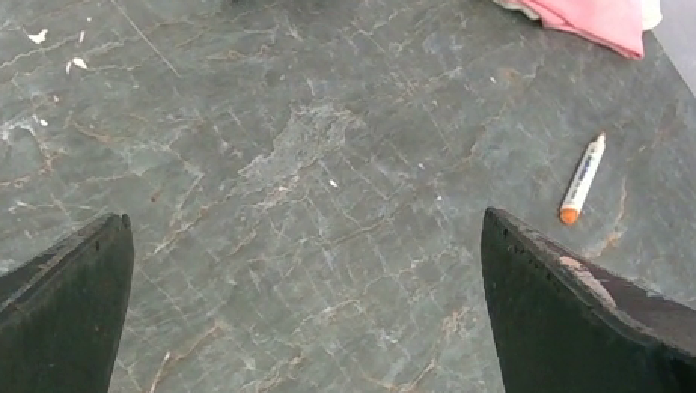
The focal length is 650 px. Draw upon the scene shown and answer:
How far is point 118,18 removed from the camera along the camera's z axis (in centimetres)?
36.0

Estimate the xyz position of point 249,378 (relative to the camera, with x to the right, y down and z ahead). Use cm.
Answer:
(-4.8, 8.8, 32.1)

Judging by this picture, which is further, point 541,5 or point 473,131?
point 541,5

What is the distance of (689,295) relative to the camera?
1.731ft

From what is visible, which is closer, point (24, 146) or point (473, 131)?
point (24, 146)

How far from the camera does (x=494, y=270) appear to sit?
0.138 meters

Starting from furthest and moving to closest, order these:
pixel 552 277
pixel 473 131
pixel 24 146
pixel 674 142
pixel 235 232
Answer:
1. pixel 674 142
2. pixel 473 131
3. pixel 235 232
4. pixel 24 146
5. pixel 552 277

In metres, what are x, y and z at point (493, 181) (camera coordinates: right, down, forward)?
(0.102, -0.011, 0.466)

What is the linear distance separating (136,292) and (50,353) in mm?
217

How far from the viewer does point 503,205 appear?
46.2cm

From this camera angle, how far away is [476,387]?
389mm

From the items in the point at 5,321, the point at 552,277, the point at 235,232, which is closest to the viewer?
the point at 5,321

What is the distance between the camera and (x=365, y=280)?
378 millimetres

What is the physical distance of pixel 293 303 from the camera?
34.9 cm

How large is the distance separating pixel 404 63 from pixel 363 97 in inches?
2.13

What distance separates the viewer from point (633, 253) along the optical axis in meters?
0.514

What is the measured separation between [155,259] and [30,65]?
0.121m

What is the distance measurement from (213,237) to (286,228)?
4.4 centimetres

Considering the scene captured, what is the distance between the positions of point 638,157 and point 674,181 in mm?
42

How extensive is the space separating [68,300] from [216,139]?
263mm

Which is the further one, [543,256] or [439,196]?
[439,196]

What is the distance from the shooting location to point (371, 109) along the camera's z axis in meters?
0.434

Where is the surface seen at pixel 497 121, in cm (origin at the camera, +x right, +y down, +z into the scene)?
(11.2, -5.8, 49.5)
